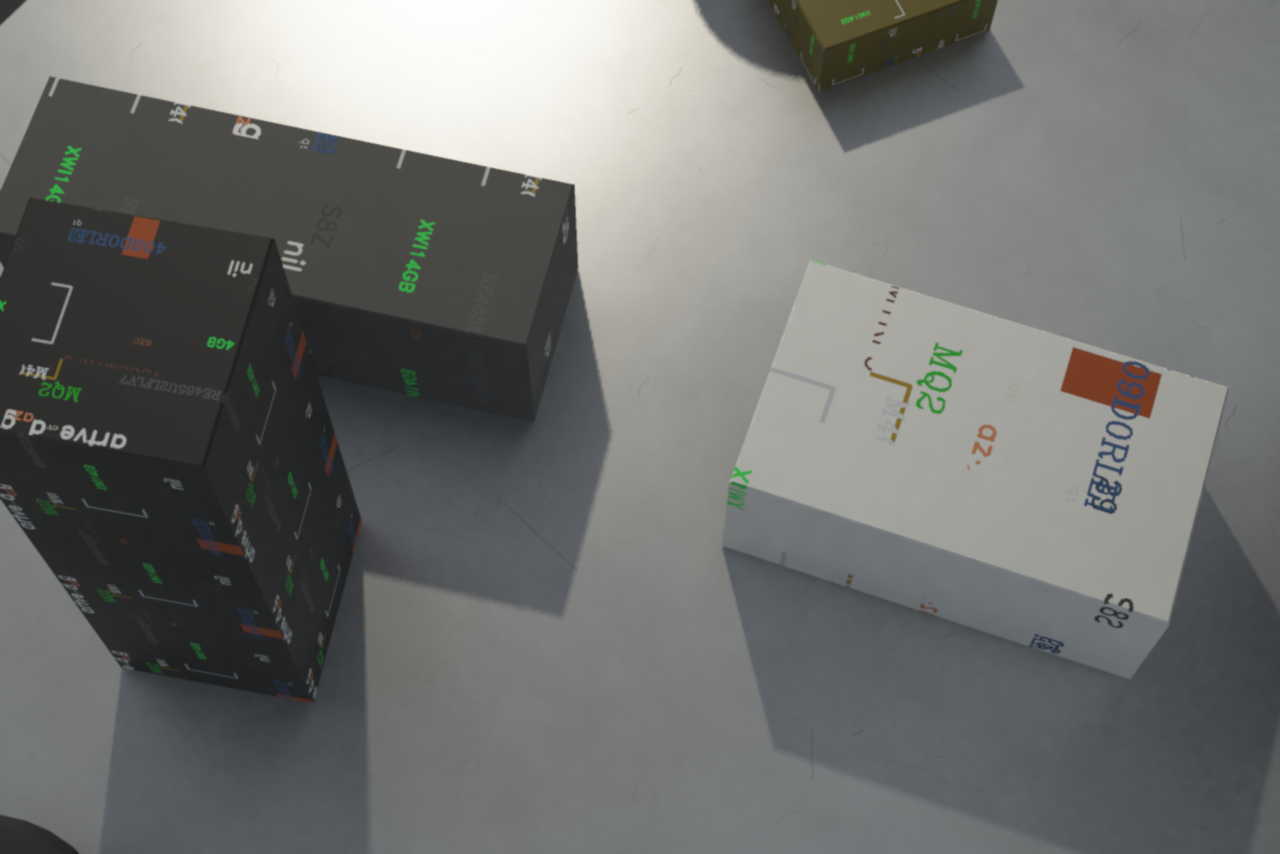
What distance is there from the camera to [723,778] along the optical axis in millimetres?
715

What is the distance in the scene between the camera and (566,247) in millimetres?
757

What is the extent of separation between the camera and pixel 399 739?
720mm

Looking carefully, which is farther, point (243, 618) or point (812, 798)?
point (812, 798)

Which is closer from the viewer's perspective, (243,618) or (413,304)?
(243,618)

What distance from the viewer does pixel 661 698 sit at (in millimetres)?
727

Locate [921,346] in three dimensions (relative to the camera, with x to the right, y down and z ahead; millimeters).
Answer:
(100, -29, 720)

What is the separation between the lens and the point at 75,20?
85.0cm

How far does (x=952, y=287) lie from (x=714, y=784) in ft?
0.73

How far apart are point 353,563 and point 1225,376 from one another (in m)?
0.34

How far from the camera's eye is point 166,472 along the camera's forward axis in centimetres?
54.4

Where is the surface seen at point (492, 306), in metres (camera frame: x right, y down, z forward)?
(-0.052, -0.043, 0.722)

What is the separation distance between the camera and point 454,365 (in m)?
0.74

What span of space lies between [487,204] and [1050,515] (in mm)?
230

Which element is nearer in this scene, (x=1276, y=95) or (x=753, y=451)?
(x=753, y=451)

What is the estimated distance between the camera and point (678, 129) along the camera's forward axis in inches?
32.64

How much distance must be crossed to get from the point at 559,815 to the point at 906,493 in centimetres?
16.5
